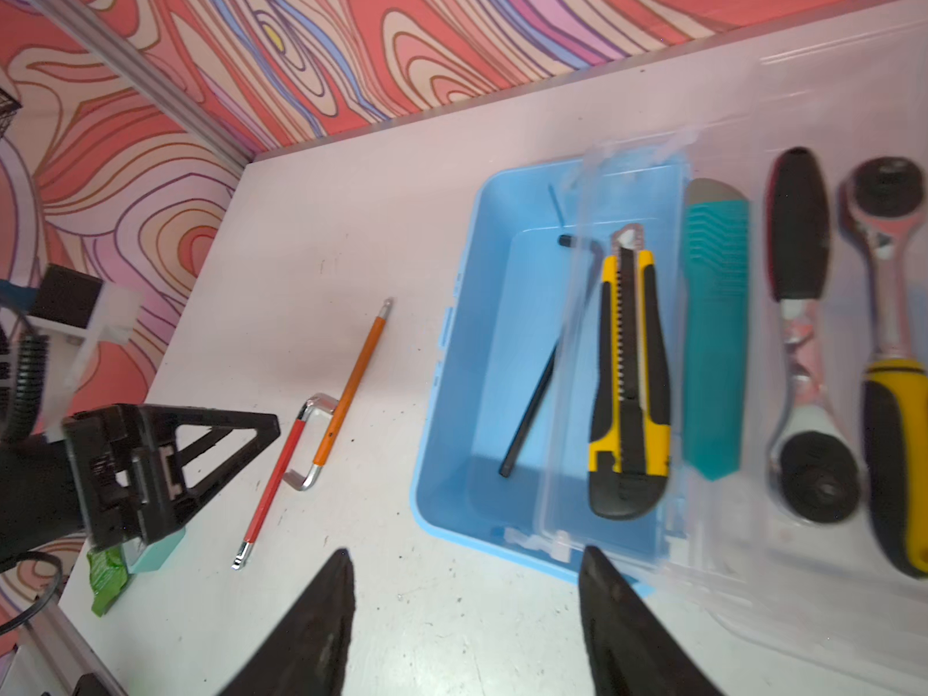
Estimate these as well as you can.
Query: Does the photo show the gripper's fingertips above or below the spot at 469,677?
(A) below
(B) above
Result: (B)
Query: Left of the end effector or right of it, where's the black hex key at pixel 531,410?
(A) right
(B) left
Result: (A)
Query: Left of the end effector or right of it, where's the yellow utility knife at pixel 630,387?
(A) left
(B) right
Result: (B)
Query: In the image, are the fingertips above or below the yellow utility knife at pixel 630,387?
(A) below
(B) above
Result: (A)
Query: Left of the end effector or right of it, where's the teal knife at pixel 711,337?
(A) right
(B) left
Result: (A)
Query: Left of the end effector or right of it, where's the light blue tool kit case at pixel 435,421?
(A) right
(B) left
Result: (B)
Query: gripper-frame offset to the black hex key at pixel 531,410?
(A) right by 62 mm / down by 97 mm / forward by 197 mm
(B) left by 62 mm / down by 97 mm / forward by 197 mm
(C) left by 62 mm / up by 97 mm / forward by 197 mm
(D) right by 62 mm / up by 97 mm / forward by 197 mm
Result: (A)
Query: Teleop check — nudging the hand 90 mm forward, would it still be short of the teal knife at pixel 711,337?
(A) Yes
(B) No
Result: (A)
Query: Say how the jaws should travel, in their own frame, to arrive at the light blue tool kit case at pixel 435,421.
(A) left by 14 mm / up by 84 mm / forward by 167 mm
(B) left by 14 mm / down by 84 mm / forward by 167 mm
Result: (B)
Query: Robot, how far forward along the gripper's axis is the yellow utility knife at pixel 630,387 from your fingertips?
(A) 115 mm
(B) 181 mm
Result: (A)
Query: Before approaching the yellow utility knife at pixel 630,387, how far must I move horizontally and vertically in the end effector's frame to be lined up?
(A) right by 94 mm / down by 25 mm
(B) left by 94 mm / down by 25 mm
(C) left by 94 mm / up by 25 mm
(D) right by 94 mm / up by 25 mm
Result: (A)
